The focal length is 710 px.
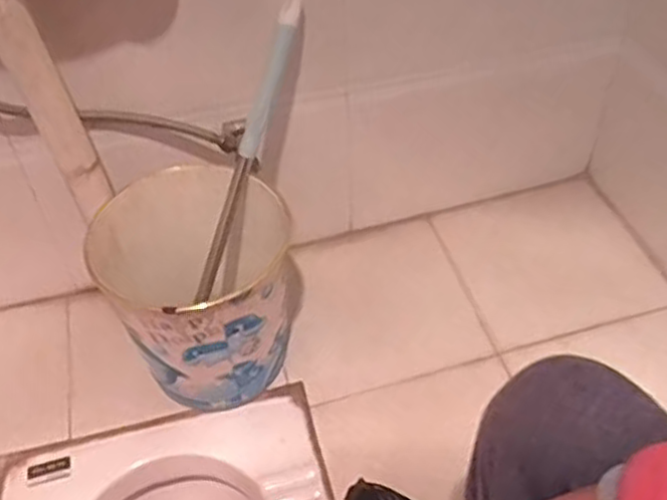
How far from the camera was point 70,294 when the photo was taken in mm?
1145

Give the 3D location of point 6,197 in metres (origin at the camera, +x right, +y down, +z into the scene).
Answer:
(-0.468, -0.076, 1.032)

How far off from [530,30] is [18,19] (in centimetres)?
67.8

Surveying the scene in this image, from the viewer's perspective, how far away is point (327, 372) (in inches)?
42.00

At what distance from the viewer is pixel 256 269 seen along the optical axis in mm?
1101

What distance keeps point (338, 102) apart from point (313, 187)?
167 mm

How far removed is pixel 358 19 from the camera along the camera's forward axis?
3.221 feet

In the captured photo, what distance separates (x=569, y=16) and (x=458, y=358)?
21.82 inches

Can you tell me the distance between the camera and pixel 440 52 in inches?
42.98

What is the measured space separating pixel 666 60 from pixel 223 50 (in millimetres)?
645

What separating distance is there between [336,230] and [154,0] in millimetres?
526

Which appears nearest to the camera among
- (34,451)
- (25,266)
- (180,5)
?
(180,5)

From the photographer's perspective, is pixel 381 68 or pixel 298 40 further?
pixel 381 68

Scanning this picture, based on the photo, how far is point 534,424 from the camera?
0.427m

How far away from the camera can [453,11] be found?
101.2cm

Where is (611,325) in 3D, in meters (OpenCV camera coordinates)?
(0.436, 0.119, 1.111)

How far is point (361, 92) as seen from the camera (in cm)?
107.0

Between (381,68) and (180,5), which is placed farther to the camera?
(381,68)

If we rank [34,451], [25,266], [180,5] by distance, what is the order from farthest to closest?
[25,266]
[34,451]
[180,5]

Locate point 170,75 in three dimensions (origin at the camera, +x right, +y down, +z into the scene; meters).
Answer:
(-0.214, -0.229, 0.942)

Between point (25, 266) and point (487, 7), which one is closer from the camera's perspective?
point (487, 7)

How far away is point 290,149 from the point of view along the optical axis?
1.105 m

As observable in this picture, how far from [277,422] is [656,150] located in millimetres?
709
